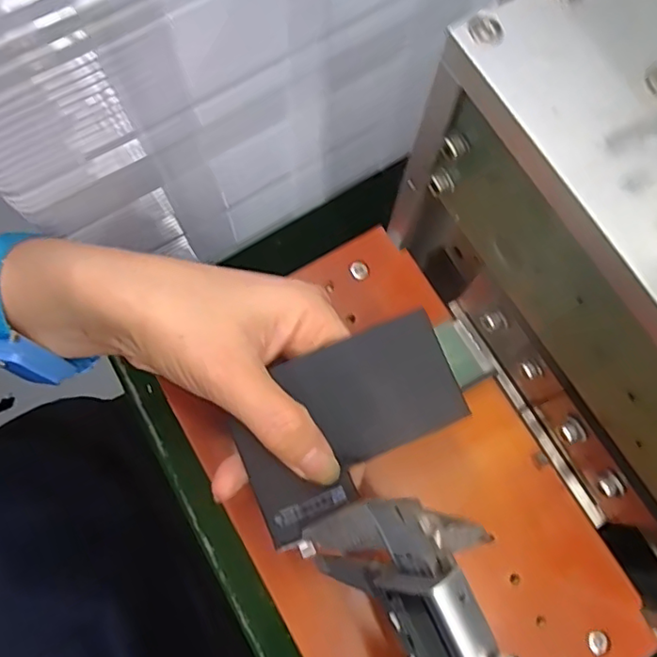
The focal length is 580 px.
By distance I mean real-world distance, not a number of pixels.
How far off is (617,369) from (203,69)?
0.646ft

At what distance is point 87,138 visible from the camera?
0.240 m

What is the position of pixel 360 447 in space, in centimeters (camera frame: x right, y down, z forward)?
(1.3, 4.6, 22.6)

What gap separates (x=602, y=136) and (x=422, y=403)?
11.3cm

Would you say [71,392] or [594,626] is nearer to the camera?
[594,626]

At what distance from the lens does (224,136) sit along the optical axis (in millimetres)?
290

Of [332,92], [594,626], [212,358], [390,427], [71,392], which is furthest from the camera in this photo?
[71,392]

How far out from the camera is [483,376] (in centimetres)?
27.3

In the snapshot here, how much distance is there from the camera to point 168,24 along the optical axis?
0.211 m

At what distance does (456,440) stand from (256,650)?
0.194 m

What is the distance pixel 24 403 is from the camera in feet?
1.746

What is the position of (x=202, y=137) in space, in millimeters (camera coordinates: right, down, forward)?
(-61, -92, 280)

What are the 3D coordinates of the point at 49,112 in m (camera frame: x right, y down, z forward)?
(-0.105, -0.081, 0.218)

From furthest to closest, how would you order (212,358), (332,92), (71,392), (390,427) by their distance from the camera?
(71,392), (332,92), (390,427), (212,358)

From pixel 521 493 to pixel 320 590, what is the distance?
4.32 inches

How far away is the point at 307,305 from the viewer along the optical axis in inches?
8.93

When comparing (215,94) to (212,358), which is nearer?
(212,358)

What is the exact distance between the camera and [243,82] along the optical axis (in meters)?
0.261

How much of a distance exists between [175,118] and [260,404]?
0.453ft

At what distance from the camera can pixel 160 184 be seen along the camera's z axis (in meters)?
0.295

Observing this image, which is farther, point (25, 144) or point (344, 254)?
point (344, 254)

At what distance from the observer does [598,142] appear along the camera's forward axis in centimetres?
16.3

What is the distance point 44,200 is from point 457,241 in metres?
0.186
